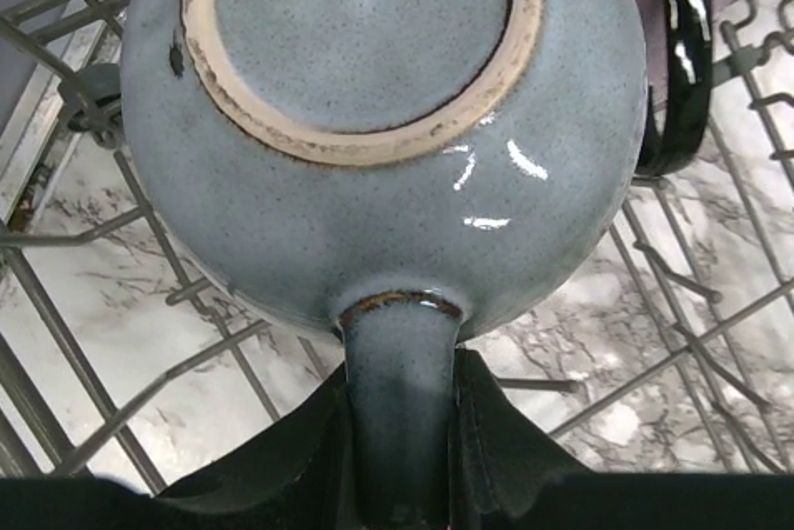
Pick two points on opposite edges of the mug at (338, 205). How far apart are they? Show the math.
Real size: about 8.2 cm
Opposite edges: (155, 205), (620, 205)
Apparent size = 620 - 155 = 465 px
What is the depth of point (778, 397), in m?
0.360
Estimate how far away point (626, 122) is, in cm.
11.4
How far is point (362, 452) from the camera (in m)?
0.110
